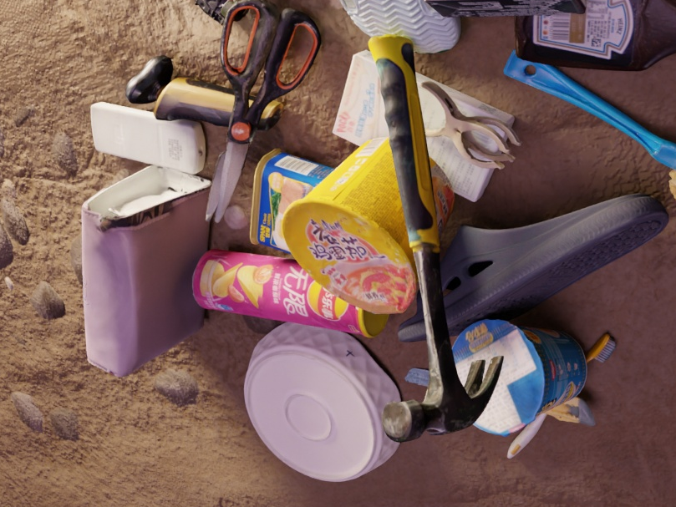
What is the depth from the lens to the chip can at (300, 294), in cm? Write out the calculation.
Edge pixels: (191, 281), (389, 316)
Actual size across the view ≈ 21.4 cm
Apparent size = √((389 − 191)² + (316 − 281)²) = 201 px
Focal length ≈ 770 px
Depth = focal length × actual size / apparent size = 770 × 21.4 / 201 = 82.0 cm
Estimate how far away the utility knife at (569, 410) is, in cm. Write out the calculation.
Edge pixels: (405, 378), (593, 414)
Actual size across the view ≈ 19.6 cm
Apparent size = √((593 − 405)² + (414 − 378)²) = 191 px
Depth = focal length × actual size / apparent size = 770 × 19.6 / 191 = 79.0 cm
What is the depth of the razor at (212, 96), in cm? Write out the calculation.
Edge pixels: (134, 76), (268, 129)
Actual size across the view ≈ 14.8 cm
Apparent size = √((268 − 134)² + (129 − 76)²) = 144 px
Depth = focal length × actual size / apparent size = 770 × 14.8 / 144 = 79.1 cm
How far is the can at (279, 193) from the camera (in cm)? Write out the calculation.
Edge pixels: (297, 156), (266, 247)
Actual size across the view ≈ 9.8 cm
Apparent size = √((297 − 266)² + (247 − 156)²) = 96 px
Depth = focal length × actual size / apparent size = 770 × 9.8 / 96 = 78.6 cm
